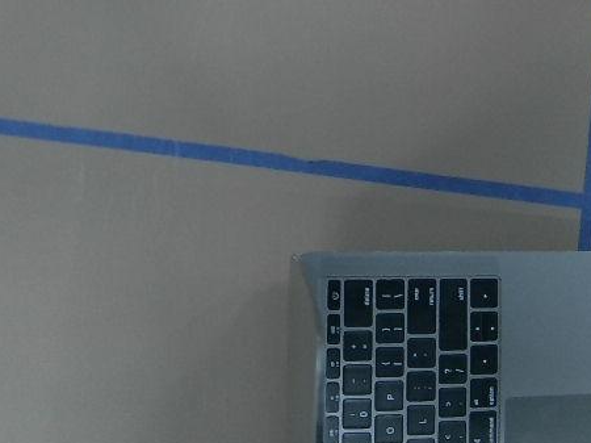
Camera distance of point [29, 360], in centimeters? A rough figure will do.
36 centimeters

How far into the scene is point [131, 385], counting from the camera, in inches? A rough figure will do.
14 inches

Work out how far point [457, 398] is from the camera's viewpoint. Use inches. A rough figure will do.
14 inches

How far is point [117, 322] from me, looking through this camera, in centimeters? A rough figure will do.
37 centimeters

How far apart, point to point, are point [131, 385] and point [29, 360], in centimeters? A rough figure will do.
6 centimeters

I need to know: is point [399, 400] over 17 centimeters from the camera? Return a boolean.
true

